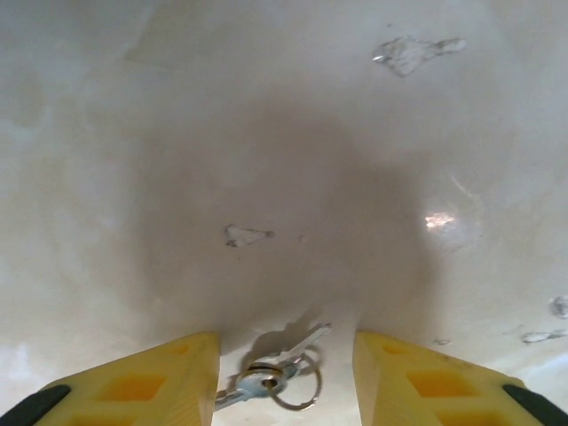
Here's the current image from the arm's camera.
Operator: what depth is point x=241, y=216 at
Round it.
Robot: Its depth is about 8 centimetres.
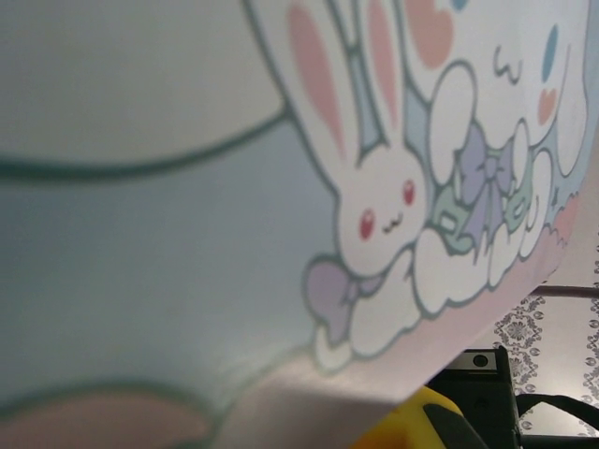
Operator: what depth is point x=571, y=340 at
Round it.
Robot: Its depth is about 58 centimetres.
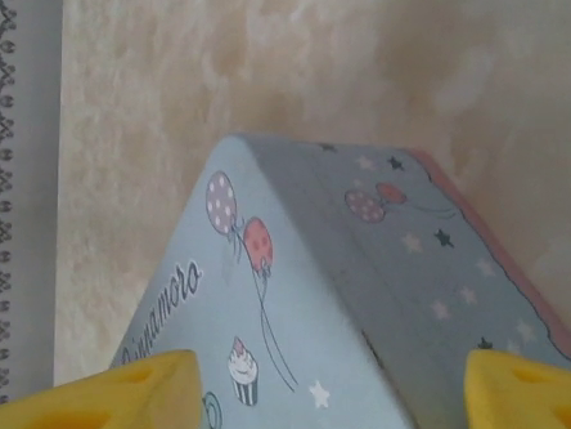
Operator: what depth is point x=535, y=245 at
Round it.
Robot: Its depth is about 15 centimetres.
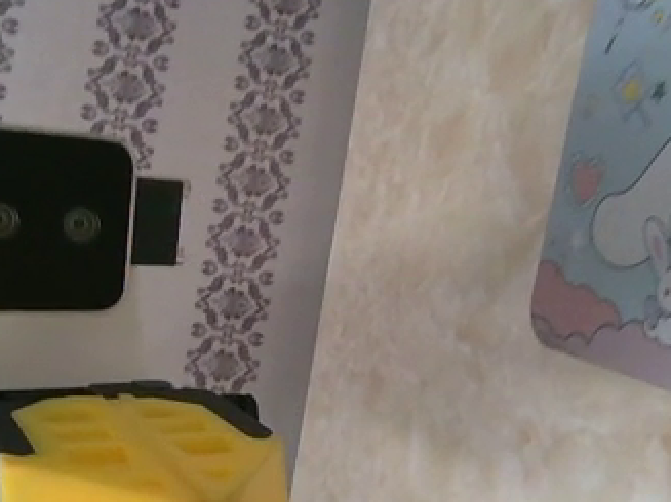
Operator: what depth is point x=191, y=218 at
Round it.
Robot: Its depth is about 76 centimetres.
